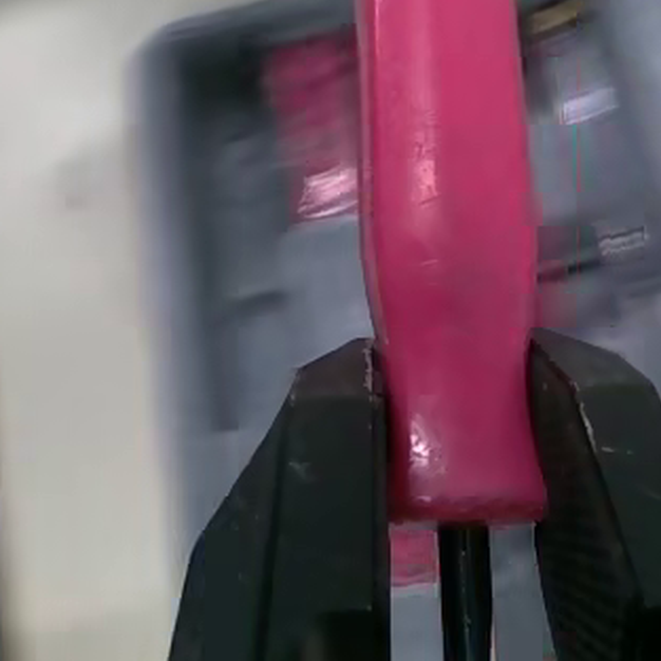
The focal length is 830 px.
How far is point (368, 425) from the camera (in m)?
0.075
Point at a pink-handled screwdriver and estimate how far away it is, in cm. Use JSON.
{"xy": [433, 146], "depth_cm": 9.1}
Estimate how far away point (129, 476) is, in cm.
19.1
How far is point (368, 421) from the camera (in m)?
0.075
